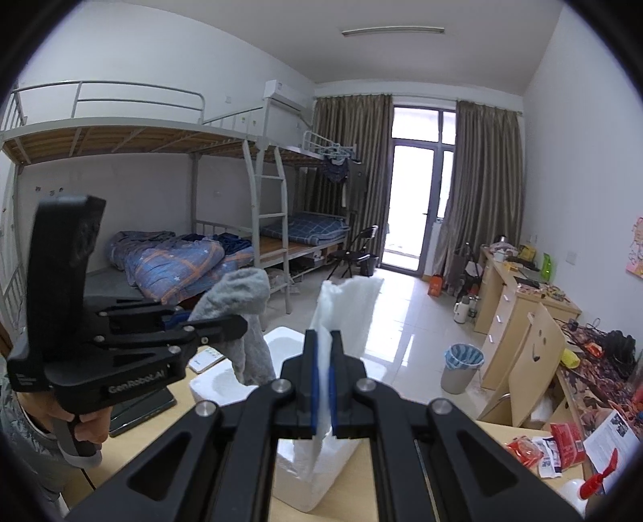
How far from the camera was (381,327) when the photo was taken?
6.889ft

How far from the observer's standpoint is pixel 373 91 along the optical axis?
2978 mm

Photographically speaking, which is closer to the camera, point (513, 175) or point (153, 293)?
point (153, 293)

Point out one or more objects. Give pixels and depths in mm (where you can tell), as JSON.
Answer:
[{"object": "thin white crinkled cloth", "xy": [346, 309]}, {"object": "dark phone", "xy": [141, 408], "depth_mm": 296}, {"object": "tabletop", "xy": [494, 433]}]

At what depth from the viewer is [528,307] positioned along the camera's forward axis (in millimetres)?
1063

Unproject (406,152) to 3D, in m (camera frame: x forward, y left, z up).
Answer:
(3.202, -1.251, 1.795)

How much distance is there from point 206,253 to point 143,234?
90.9 cm

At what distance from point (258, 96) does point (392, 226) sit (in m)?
2.681

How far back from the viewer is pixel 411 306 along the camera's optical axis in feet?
8.347

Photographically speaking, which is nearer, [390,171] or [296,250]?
[296,250]

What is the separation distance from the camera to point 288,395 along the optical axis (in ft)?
0.239

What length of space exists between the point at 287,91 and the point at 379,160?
167.2 centimetres

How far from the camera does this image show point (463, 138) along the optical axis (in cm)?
257.1

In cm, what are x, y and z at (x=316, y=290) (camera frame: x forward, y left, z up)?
(275.7, 6.5, -18.6)

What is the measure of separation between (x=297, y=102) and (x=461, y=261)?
3.209 m

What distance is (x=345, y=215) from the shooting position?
3586 mm

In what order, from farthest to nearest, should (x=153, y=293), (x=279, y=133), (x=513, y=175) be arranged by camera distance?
(x=279, y=133) → (x=513, y=175) → (x=153, y=293)

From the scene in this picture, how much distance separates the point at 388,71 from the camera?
2.576 metres
